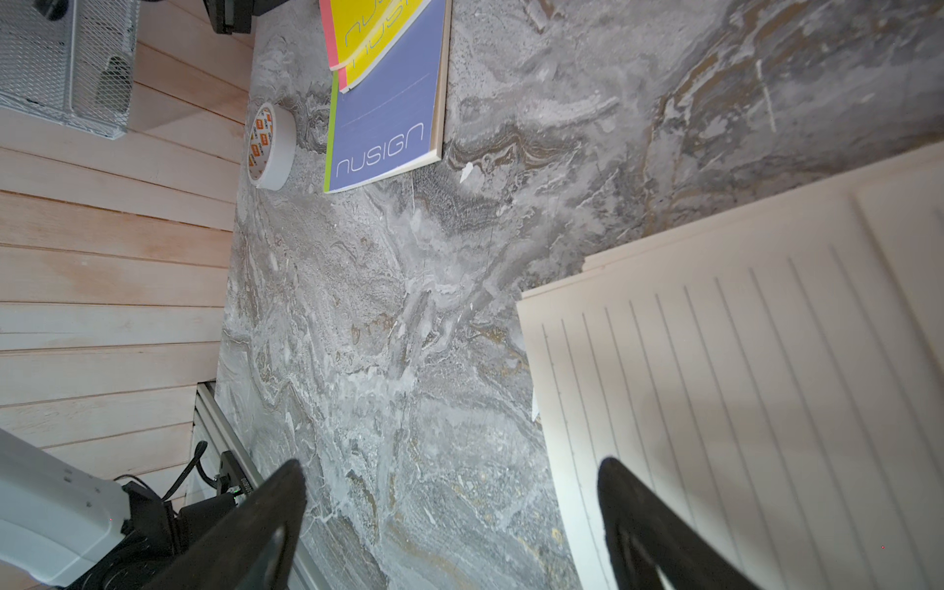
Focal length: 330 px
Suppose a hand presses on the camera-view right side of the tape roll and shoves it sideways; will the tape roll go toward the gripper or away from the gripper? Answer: Away from the gripper
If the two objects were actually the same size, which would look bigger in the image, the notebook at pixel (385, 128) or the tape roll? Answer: The notebook
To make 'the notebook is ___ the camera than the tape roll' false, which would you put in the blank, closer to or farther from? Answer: Farther from
